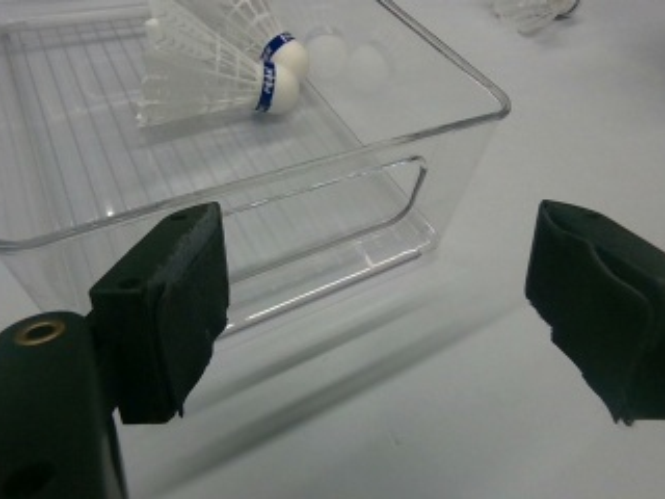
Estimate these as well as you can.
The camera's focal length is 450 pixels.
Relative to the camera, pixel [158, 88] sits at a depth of 202 mm.
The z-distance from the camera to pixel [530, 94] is 309 mm.
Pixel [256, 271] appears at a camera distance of 189 mm.
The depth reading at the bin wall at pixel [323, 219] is 212 mm.
